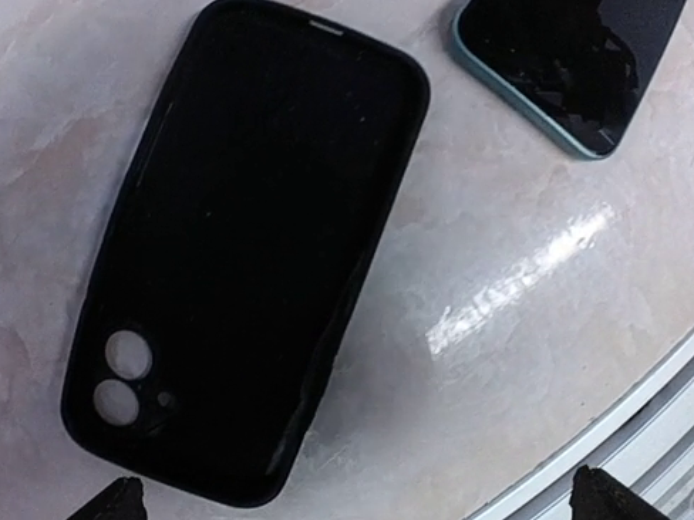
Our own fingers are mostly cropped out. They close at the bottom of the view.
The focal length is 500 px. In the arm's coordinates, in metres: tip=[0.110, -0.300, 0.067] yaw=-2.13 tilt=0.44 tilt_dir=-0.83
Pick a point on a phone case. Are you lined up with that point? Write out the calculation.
Phone case: pixel (232, 458)
Where the gripper would land: (333, 413)
Gap right in the picture: about -0.034 m
Gap up in the picture: about -0.014 m
Picture right, in the arm's axes = (cos(yaw), sin(yaw)) = (cos(-2.13), sin(-2.13)) = (-0.531, -0.848)
Picture up, in the arm's axes = (-sin(yaw), cos(yaw)) = (0.848, -0.531)
Move = gap right * picture right + gap up * picture up = -0.034 * (-0.531, -0.848) + (-0.014) * (0.848, -0.531) = (0.006, 0.036) m
Target = tip + move = (0.110, -0.300) + (0.006, 0.036) = (0.116, -0.264) m
Length of the move = sqrt(0.006^2 + 0.036^2) = 0.036 m
Lined up (within 0.02 m)? 0.036 >= 0.02, so no
